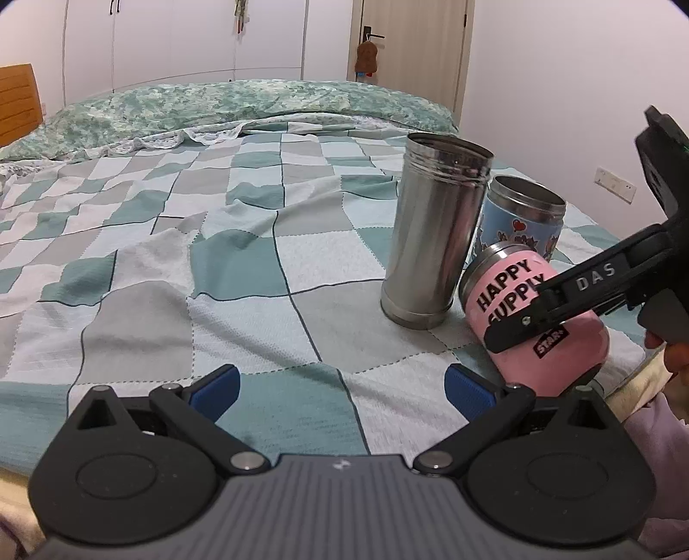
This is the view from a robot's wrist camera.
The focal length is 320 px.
How wide is the tall steel tumbler, so I know how far to open the claw? [centimeters] -> 6.0
Of the checked bedspread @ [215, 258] and the tall steel tumbler, which is a longer way from the camera? -> checked bedspread
